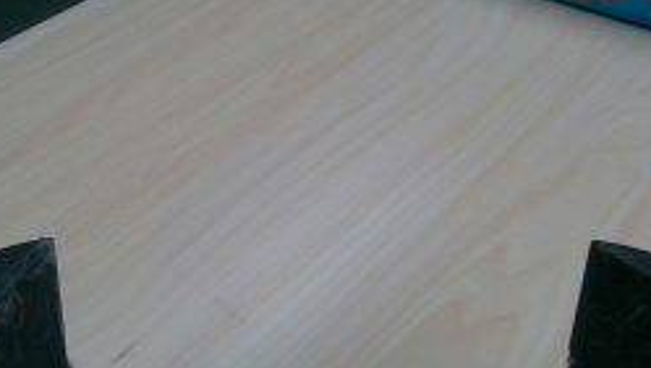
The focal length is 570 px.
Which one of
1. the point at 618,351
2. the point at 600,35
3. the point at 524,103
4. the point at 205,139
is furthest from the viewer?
the point at 600,35

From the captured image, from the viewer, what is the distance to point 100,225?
10.70 inches

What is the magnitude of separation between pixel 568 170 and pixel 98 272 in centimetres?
23.8

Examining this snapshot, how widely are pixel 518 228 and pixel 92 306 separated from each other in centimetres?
19.9

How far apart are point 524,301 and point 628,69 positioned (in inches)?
7.38

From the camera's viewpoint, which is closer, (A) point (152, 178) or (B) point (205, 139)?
(A) point (152, 178)

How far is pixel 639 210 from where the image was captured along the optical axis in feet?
0.93

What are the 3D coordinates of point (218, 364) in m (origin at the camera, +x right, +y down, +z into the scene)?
(-0.044, 0.074, 0.224)

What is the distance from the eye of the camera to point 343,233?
0.27m

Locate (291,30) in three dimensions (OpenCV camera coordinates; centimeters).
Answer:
(-2.4, -10.3, 38.8)

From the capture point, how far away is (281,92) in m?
0.34

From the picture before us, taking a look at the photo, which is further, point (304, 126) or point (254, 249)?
point (304, 126)

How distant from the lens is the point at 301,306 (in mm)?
243

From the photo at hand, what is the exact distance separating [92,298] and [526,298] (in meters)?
0.19

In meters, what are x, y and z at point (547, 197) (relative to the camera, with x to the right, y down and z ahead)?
(0.107, 0.007, 0.290)

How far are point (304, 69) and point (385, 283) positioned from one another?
161mm

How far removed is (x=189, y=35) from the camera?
38.4cm

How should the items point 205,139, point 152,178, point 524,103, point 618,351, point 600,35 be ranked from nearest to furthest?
point 618,351 < point 152,178 < point 205,139 < point 524,103 < point 600,35

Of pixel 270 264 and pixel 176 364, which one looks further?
pixel 270 264

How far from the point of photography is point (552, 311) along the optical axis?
0.25 m

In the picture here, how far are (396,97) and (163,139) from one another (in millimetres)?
136

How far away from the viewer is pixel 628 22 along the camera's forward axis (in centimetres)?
39.0

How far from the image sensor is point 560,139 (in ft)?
1.04
